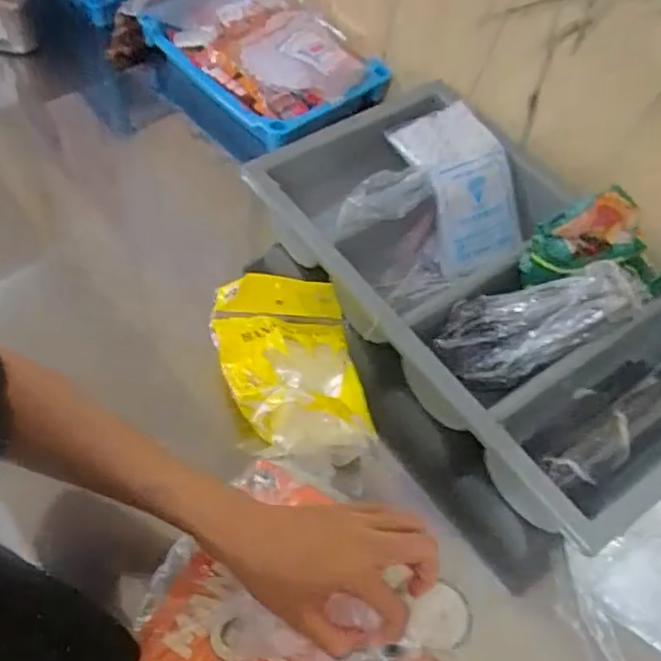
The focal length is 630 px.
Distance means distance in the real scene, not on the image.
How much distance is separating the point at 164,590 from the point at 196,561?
29mm

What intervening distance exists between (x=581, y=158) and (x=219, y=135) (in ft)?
1.538

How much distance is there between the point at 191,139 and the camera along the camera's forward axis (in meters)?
0.958

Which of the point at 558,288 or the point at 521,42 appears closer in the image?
the point at 558,288

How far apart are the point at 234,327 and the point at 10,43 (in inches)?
25.83

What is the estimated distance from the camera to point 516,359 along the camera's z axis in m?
0.598

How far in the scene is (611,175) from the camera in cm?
71.4

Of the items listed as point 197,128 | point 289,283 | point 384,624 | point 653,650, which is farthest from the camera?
point 197,128

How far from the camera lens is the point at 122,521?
0.700 meters

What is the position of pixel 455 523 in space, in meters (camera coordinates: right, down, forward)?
(0.131, 0.206, 0.659)

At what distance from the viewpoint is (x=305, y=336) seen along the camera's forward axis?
2.077 feet

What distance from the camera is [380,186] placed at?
643 millimetres

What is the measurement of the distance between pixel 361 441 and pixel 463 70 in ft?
1.627

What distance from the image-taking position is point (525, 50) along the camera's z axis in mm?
716

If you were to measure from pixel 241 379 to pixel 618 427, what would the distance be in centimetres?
35.3

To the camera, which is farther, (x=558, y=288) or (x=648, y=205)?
(x=648, y=205)

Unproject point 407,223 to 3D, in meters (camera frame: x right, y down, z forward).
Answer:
(0.081, -0.113, 0.694)

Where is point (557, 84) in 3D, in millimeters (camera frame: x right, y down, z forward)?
(237, -256, 699)

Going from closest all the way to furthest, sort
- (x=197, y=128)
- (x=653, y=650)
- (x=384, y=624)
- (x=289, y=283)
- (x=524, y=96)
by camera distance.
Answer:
(x=384, y=624) → (x=653, y=650) → (x=289, y=283) → (x=524, y=96) → (x=197, y=128)

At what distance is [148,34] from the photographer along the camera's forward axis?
856mm

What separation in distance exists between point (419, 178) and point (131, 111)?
0.554m

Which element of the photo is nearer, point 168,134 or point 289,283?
point 289,283

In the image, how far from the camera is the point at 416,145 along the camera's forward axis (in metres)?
0.713
